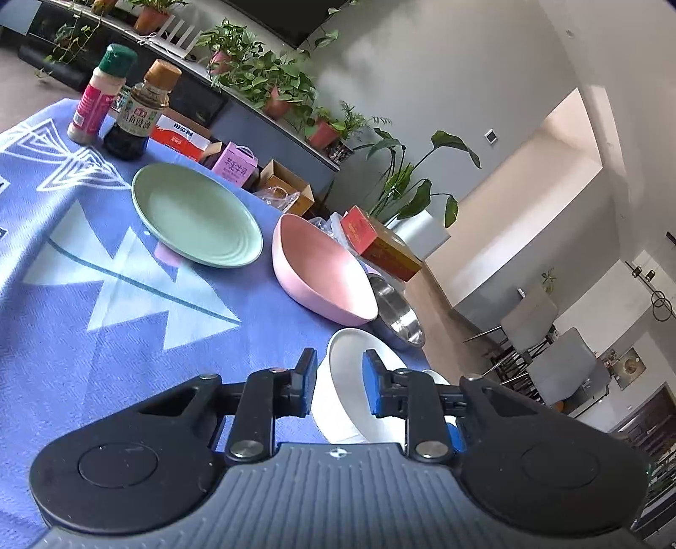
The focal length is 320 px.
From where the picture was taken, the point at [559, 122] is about 208 cm away.
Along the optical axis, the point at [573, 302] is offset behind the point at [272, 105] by 203 cm.
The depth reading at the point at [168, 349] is 16 cm.
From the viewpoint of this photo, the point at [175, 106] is 107 cm away.
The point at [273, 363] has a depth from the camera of 21 cm.
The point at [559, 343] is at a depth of 180 cm.
